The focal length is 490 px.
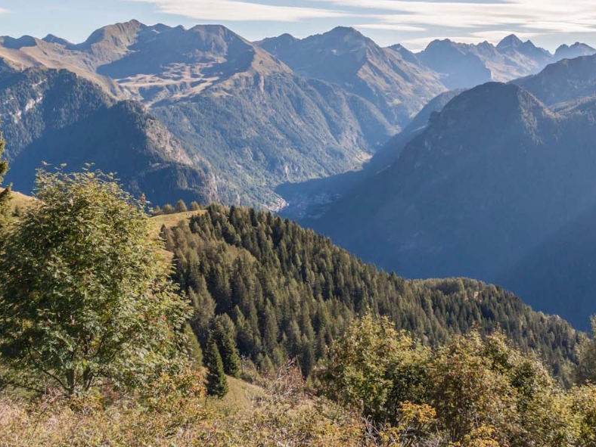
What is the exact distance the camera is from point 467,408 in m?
22.2

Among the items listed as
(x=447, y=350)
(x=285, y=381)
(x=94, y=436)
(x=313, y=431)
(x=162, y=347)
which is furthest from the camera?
(x=447, y=350)

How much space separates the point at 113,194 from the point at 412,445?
14.3m

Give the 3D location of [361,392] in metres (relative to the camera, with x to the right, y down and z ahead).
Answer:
(3.58, 9.48, 27.46)

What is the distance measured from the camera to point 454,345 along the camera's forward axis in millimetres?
26074

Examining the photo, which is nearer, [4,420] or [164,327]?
[4,420]

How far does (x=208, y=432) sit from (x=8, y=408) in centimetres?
598

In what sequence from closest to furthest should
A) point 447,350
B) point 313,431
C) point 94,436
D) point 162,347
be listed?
point 94,436, point 313,431, point 162,347, point 447,350

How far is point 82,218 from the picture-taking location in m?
18.3

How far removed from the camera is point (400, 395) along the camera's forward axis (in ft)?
90.5

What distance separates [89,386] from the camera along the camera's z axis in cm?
1854

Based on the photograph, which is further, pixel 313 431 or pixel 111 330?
pixel 111 330

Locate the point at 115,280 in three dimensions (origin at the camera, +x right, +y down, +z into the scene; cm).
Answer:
(-646, 206, 1796)

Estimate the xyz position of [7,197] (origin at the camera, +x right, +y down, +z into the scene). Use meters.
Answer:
(-23.90, -2.15, 42.19)

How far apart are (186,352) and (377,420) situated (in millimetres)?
11999

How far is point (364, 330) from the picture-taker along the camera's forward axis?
31.1 m

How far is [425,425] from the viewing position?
765 inches

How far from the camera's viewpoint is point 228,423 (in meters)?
13.7

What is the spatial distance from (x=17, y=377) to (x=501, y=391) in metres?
21.4

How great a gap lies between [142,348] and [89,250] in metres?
4.02

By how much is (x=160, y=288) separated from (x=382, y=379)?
1446 centimetres

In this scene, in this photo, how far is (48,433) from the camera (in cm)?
1120

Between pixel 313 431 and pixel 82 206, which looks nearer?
pixel 313 431
